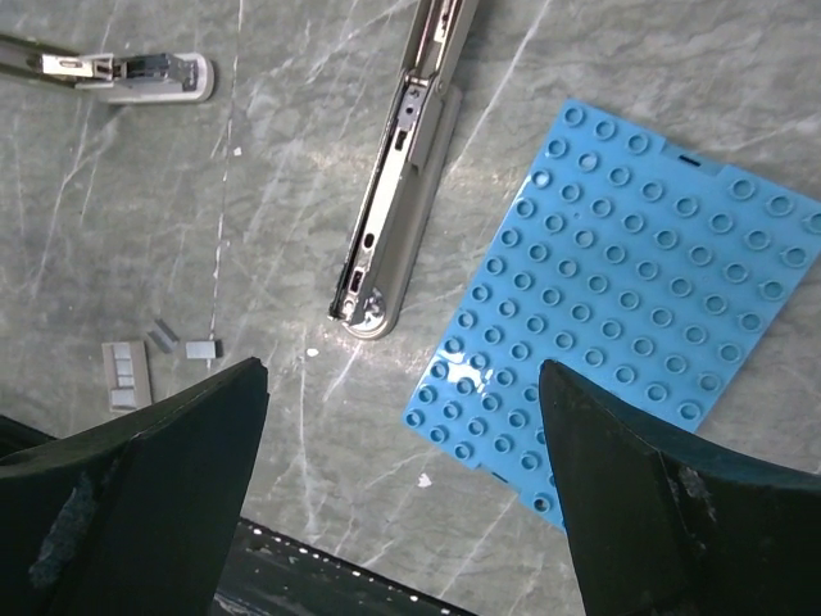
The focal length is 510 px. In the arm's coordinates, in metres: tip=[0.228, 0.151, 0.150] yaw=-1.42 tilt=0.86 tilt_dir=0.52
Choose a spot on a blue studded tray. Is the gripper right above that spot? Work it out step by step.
Blue studded tray: at (643, 262)
Spot straight below the gripper: (503, 321)
Error right in the image ~ 0.065 m
Error up in the image ~ 0.031 m
Image right, in the arm's axes = (cos(yaw), sin(yaw)) = (cos(-1.42), sin(-1.42)) = (0.150, -0.989)
Image up, in the arm's axes = (-sin(yaw), cos(yaw)) = (0.989, 0.150)
Move = error right * image right + error up * image up = 0.065 * (0.150, -0.989) + 0.031 * (0.989, 0.150) = (0.040, -0.060) m
Goal = tip + move = (0.228, 0.151) + (0.040, -0.060) = (0.268, 0.091) m
Distance to move = sqrt(0.040**2 + (-0.060)**2) = 0.072 m
Lined up (within 0.02 m)? 0.072 >= 0.02, so no
